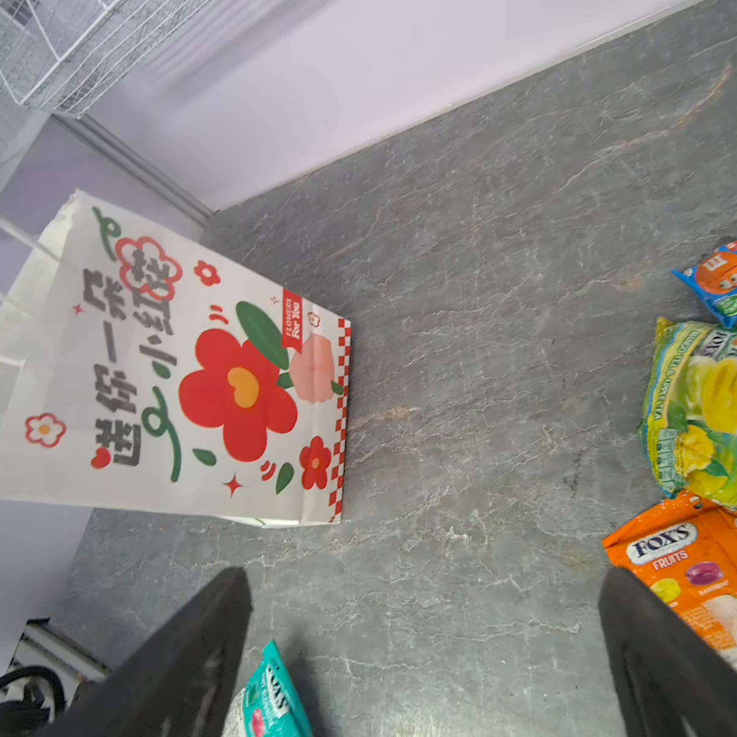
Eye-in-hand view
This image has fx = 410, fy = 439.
**Quick check: is the paper bag at (159, 382) to the right of the end effector? Return a boolean.**
false

**Which way does the paper bag at (159, 382) have to go in the picture to reach the teal packet? Up or down?**
down

**Quick check: is the end effector to the right of the teal packet? Return a boolean.**
true

